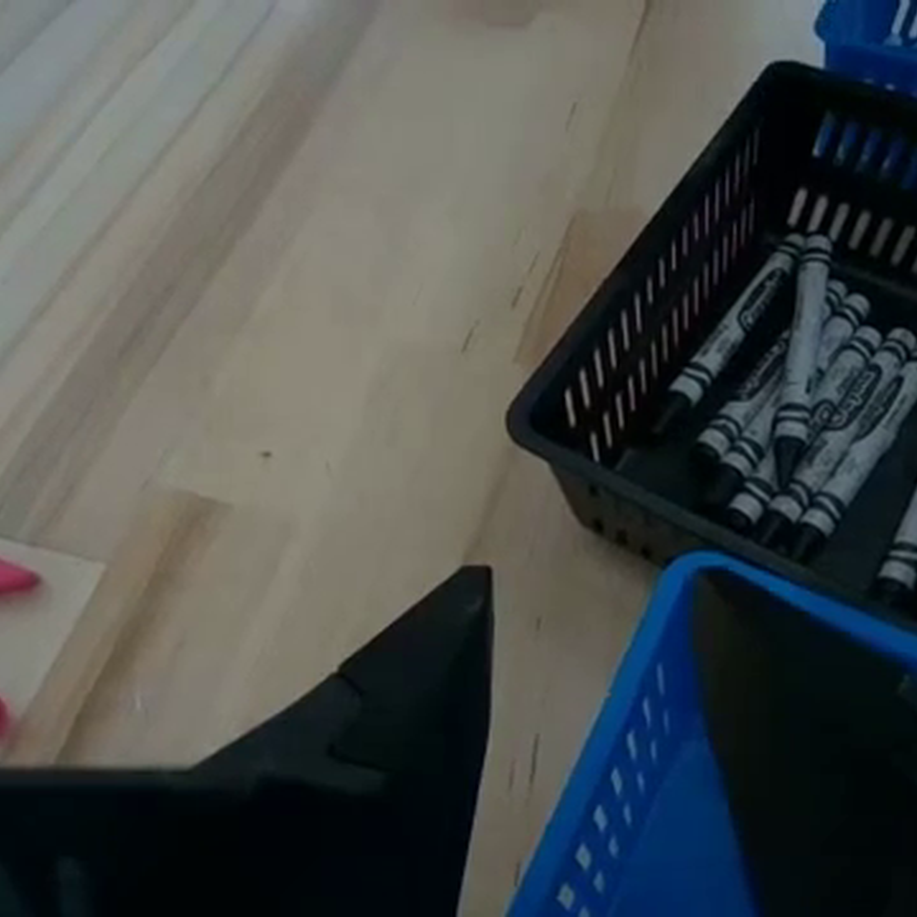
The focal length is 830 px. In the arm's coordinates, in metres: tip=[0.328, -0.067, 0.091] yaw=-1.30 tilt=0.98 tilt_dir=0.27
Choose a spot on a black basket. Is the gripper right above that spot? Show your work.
Black basket: pixel (587, 406)
Going straight down, the gripper lands at: (590, 707)
Error right in the picture ≈ 0.004 m
Error up in the picture ≈ 0.080 m
Picture right, in the arm's axes = (cos(yaw), sin(yaw)) = (cos(-1.30), sin(-1.30)) = (0.267, -0.964)
Picture up, in the arm's axes = (-sin(yaw), cos(yaw)) = (0.964, 0.267)
Move = error right × picture right + error up × picture up = 0.004 × (0.267, -0.964) + 0.080 × (0.964, 0.267) = (0.078, 0.018) m
New position = tip + move = (0.328, -0.067) + (0.078, 0.018) = (0.406, -0.049) m
Length of the move = √(0.078² + 0.018²) = 0.080 m
Lined up (within 0.02 m)? 0.080 ≥ 0.02, so no
